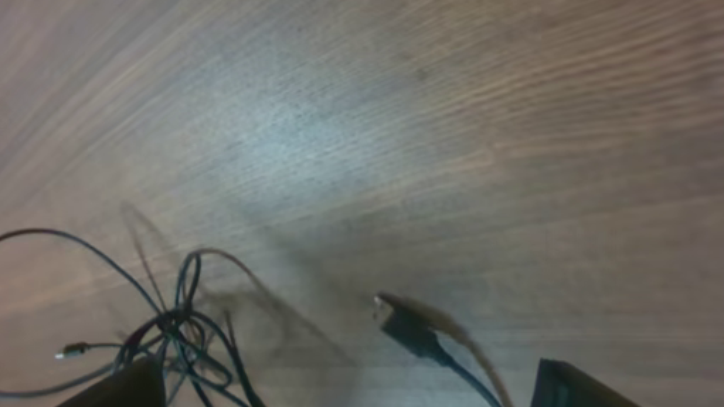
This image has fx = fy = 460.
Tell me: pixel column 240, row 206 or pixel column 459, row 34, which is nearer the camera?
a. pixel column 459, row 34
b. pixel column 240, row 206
a

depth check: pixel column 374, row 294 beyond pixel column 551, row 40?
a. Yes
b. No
a

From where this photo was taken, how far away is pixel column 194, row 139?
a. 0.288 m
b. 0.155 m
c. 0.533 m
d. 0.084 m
a

